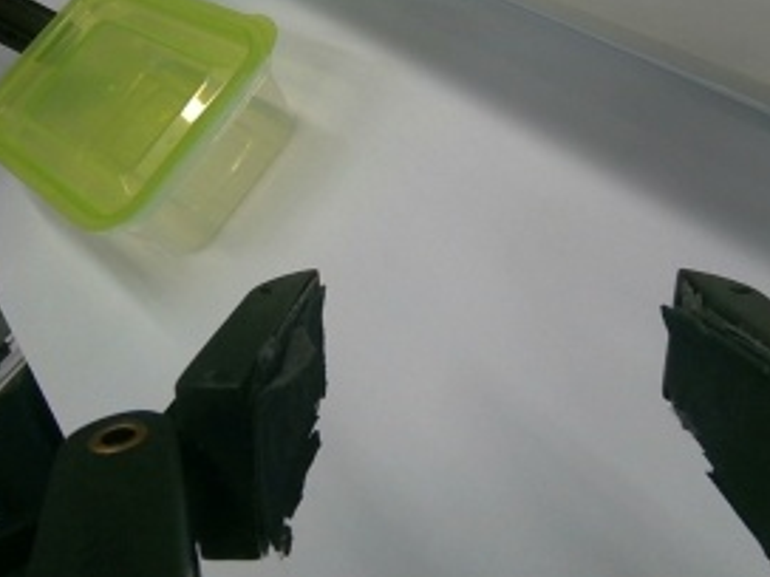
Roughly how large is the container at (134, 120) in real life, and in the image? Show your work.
Physical span ≈ 11.0 cm
Opposite edges: (61, 214), (226, 9)
Span in the image = √((226 − 61)² + (214 − 9)²) = 263 px
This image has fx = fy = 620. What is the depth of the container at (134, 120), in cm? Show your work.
Distance from the camera = focal length × physical span ÷ span in the image = 620 × 11.0 ÷ 263 = 25.9 cm
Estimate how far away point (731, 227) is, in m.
0.20
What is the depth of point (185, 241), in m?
0.29
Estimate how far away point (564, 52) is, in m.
0.26
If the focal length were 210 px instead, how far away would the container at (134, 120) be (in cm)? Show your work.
Distance from the camera = focal length × physical span ÷ span in the image = 210 × 11.0 ÷ 263 = 8.8 cm
